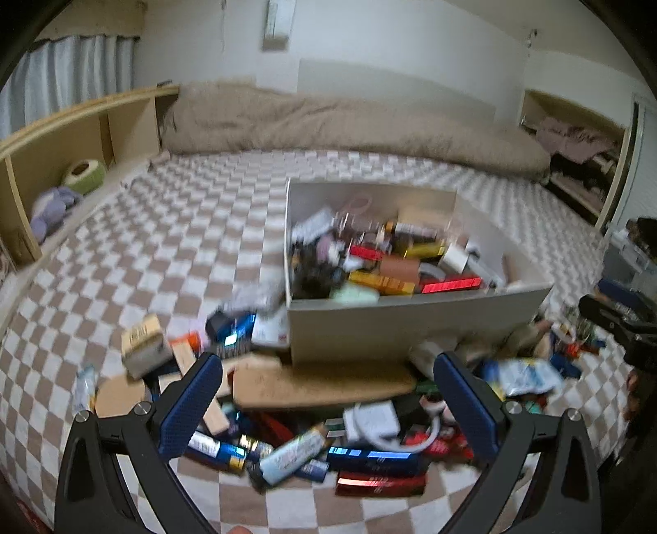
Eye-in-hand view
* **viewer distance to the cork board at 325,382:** 204 mm.
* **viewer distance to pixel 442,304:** 188 mm.
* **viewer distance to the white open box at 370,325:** 193 mm.
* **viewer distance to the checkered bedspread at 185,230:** 422 mm.
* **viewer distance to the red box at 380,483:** 155 mm.
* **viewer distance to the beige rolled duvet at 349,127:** 851 mm.
